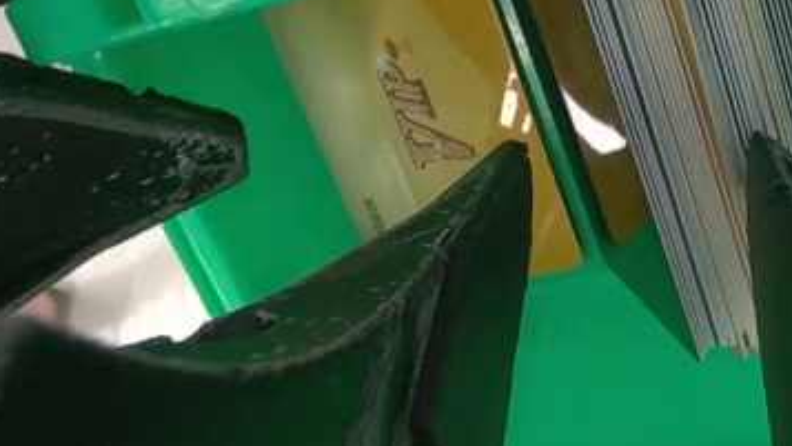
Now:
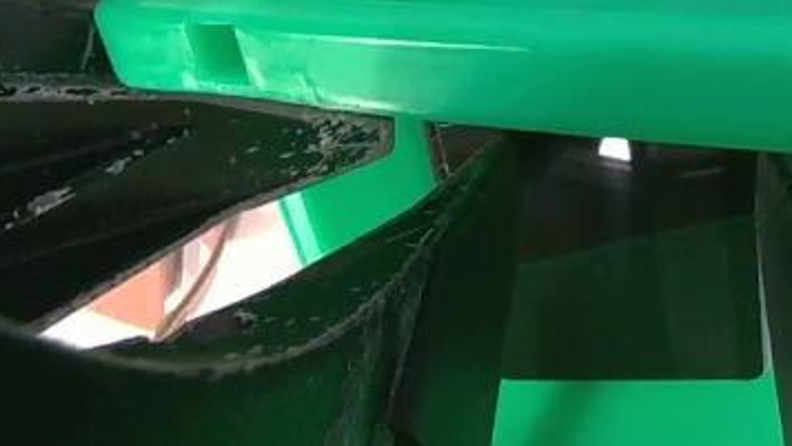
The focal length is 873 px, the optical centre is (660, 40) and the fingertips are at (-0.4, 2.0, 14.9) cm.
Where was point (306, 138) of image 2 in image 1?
[165, 161]
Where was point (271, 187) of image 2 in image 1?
[134, 219]
